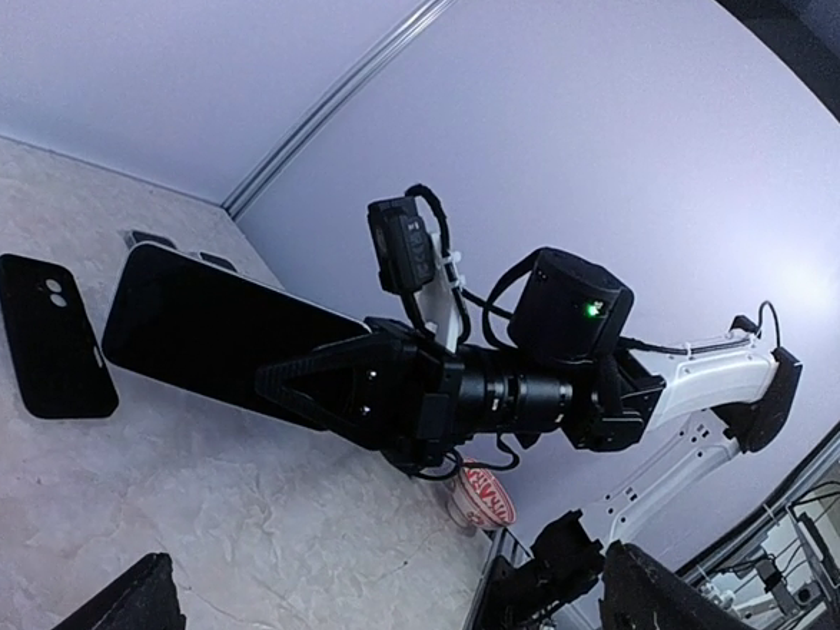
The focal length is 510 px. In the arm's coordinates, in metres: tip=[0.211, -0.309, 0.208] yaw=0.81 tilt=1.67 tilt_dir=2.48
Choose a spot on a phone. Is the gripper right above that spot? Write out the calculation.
Phone: pixel (59, 367)
Going straight down, the gripper lands: below the image
Offset right in the image ≈ -0.136 m
Offset up in the image ≈ 0.214 m
Image right, in the arm's axes = (cos(yaw), sin(yaw)) = (cos(0.81), sin(0.81)) = (0.689, 0.724)
Image up, in the arm's axes = (-sin(yaw), cos(yaw)) = (-0.724, 0.689)
Move = offset right × image right + offset up × image up = -0.136 × (0.689, 0.724) + 0.214 × (-0.724, 0.689) = (-0.249, 0.049) m
Target = tip + move = (0.211, -0.309) + (-0.249, 0.049) = (-0.038, -0.260) m
Distance to move = √((-0.249)² + 0.049²) = 0.254 m
Lined up (within 0.02 m)? 0.254 ≥ 0.02, so no
